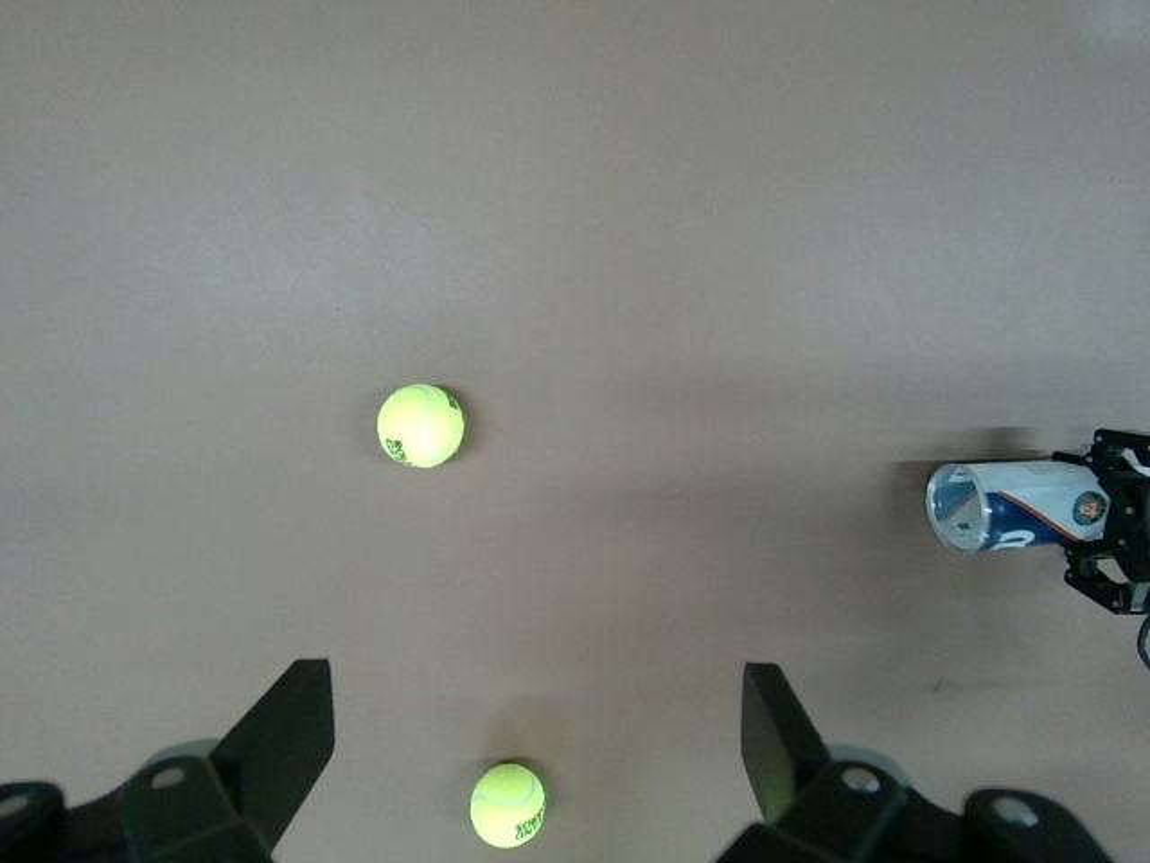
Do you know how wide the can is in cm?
6.9
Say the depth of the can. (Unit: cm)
53.3
